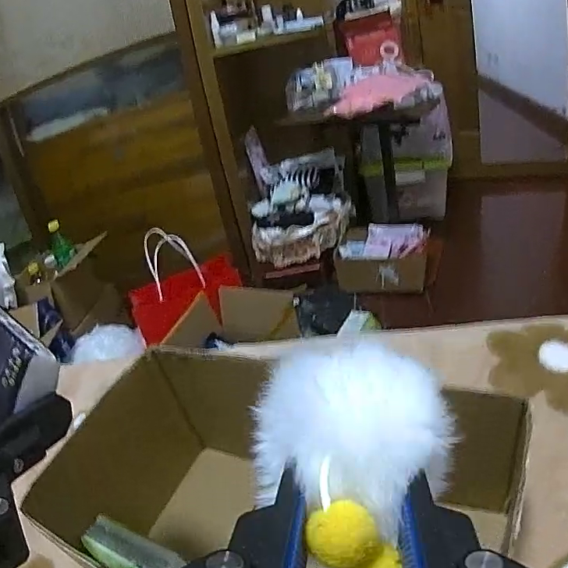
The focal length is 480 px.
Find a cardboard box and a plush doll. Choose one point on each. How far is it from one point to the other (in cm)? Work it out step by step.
Cardboard box: pixel (356, 273), depth ≈ 123.6 cm
Plush doll: pixel (361, 417), depth ≈ 11.0 cm
Gap across the image ≈ 21.3 cm
Depth gap = 123.6 − 11.0 = 112.6 cm
Total distance = √(gap across the image² + depth gap²) = √(21.3² + 112.6²) = 114.6 cm
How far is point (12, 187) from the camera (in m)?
1.178
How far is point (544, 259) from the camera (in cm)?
139.3
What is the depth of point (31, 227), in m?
1.283
